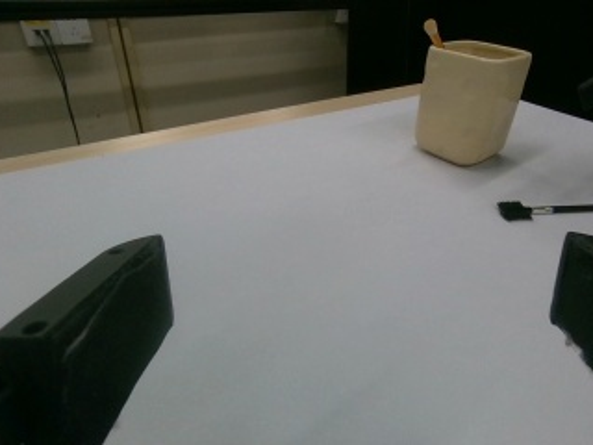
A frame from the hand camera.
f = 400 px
**Question:** Could you work out the distance between the surface at [516, 191] and the surface at [304, 193]?
Options: 20.5 centimeters | 135.6 centimeters | 72.2 centimeters | 38.5 centimeters
**Answer:** 20.5 centimeters

**Question:** quick check: the surface at [516, 191] or the surface at [69, 52] closer to cam?
Options: the surface at [516, 191] | the surface at [69, 52]
**Answer:** the surface at [516, 191]

**Question:** What distance is there between the surface at [210, 143] and the surface at [214, 93]?
Options: 835.4 centimeters | 442.0 centimeters | 233.9 centimeters | 123.8 centimeters
**Answer:** 123.8 centimeters

**Question:** Calculate the distance from the surface at [501, 178] to the surface at [69, 52].
Options: 135.1 centimeters | 71.6 centimeters
**Answer:** 135.1 centimeters

**Question:** What is the depth value of the surface at [210, 143]?
Options: 45.8 centimeters | 86.8 centimeters
**Answer:** 45.8 centimeters

**Question:** Let me know the depth of the surface at [304, 193].
Options: 36.8 centimeters | 53.1 centimeters | 76.6 centimeters
**Answer:** 36.8 centimeters

**Question:** The surface at [501, 178] closer than 30 centimeters to the lens?
Options: Yes | No
**Answer:** No

**Question:** Is the surface at [214, 93] less than 300 centimeters out from the lens?
Options: No | Yes
**Answer:** Yes

